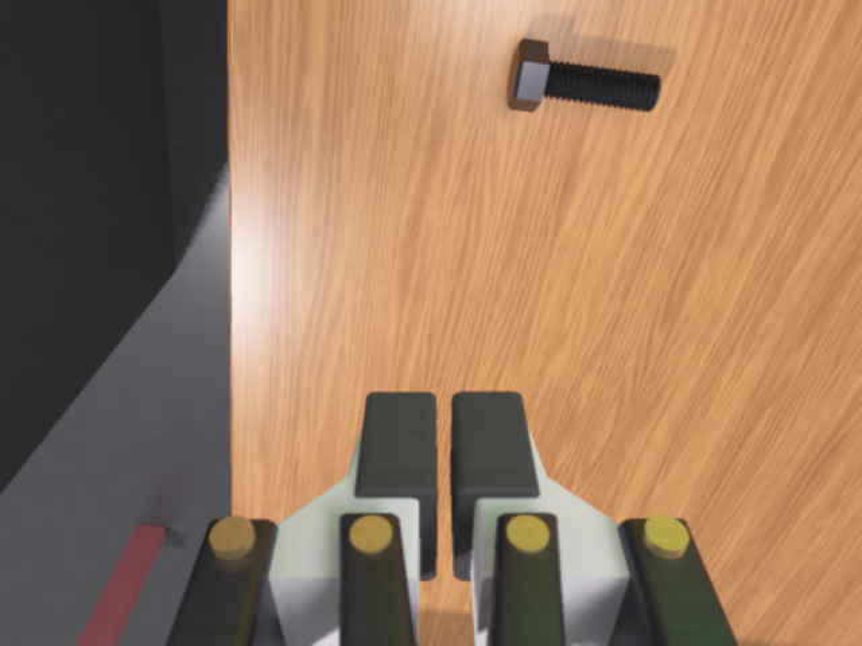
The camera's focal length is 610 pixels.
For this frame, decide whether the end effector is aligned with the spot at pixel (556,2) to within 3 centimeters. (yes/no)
no
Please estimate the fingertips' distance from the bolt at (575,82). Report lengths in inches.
10.9 inches
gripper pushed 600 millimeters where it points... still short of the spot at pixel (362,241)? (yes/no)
no
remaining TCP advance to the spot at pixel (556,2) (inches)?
11.5 inches
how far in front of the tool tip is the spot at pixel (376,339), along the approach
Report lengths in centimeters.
28.0 centimeters
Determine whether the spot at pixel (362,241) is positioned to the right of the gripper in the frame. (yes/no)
no
